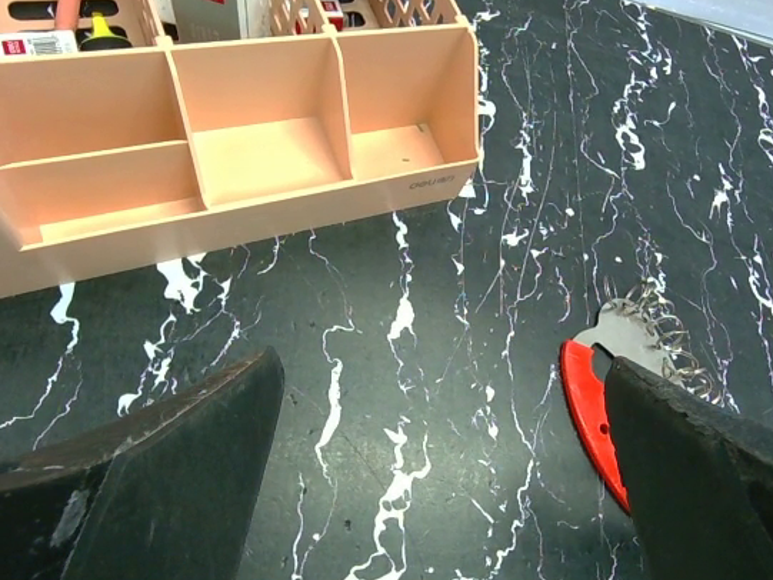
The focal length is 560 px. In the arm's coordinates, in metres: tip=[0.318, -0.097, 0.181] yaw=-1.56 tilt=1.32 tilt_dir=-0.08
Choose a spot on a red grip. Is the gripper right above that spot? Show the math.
Red grip: at (582, 386)
Where the gripper would land: (343, 460)
Error right in the image: about 0.142 m
Error up in the image: about 0.050 m
Image right, in the arm's axes = (cos(yaw), sin(yaw)) = (cos(-1.56), sin(-1.56)) = (0.011, -1.000)
Image up, in the arm's axes = (-sin(yaw), cos(yaw)) = (1.000, 0.011)
Move = error right * image right + error up * image up = 0.142 * (0.011, -1.000) + 0.050 * (1.000, 0.011) = (0.052, -0.141) m
Target = tip + move = (0.318, -0.097) + (0.052, -0.141) = (0.370, -0.238) m
Distance to move = sqrt(0.052^2 + (-0.141)^2) = 0.150 m
Lined up (within 0.02 m)? 0.150 >= 0.02, so no
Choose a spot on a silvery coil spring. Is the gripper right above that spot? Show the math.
Silvery coil spring: at (643, 303)
Where the gripper would land: (343, 460)
Error right in the image: about 0.200 m
Error up in the image: about 0.116 m
Image right, in the arm's axes = (cos(yaw), sin(yaw)) = (cos(-1.56), sin(-1.56)) = (0.011, -1.000)
Image up, in the arm's axes = (-sin(yaw), cos(yaw)) = (1.000, 0.011)
Move = error right * image right + error up * image up = 0.200 * (0.011, -1.000) + 0.116 * (1.000, 0.011) = (0.118, -0.199) m
Target = tip + move = (0.318, -0.097) + (0.118, -0.199) = (0.436, -0.296) m
Distance to move = sqrt(0.118^2 + (-0.199)^2) = 0.231 m
Lined up (within 0.02 m)? 0.231 >= 0.02, so no
